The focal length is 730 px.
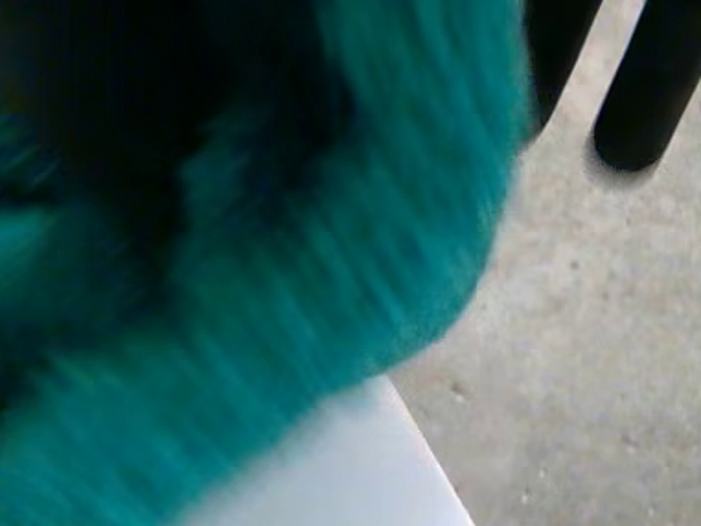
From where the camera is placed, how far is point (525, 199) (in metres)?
0.530

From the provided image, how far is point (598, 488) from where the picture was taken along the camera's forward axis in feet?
2.036

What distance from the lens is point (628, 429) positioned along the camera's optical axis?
1.997 ft

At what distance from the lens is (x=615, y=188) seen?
543 millimetres

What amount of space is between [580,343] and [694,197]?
0.480ft

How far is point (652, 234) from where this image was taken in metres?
0.560

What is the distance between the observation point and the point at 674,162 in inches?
21.52

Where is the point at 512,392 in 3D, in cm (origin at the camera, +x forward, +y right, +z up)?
(57.5, 12.7, -10.1)

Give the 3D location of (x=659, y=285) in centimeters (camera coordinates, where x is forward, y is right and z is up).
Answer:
(57.4, 24.8, -1.8)

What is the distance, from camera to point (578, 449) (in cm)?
60.4

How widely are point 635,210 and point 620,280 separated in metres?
0.057

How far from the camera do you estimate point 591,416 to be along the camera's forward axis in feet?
1.957

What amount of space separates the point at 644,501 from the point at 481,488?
0.517 feet

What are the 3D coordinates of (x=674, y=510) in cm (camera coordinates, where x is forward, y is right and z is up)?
(64.6, 28.6, -21.8)

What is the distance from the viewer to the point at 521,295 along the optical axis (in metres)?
0.552

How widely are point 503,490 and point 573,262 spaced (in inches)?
7.72
